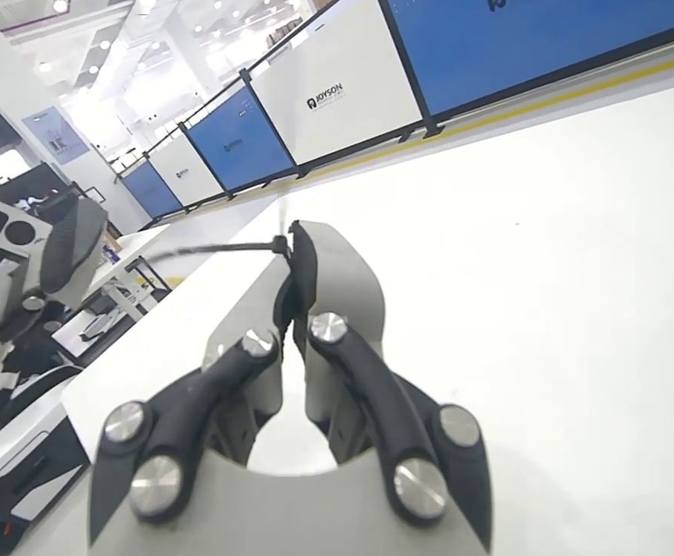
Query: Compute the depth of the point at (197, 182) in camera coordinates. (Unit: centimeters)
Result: 427.2
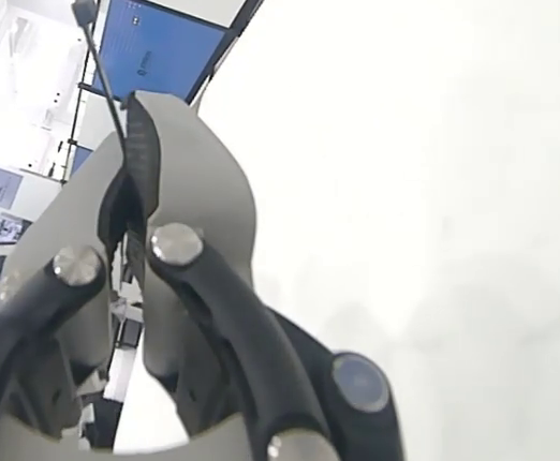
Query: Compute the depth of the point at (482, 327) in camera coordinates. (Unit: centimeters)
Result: 20.7
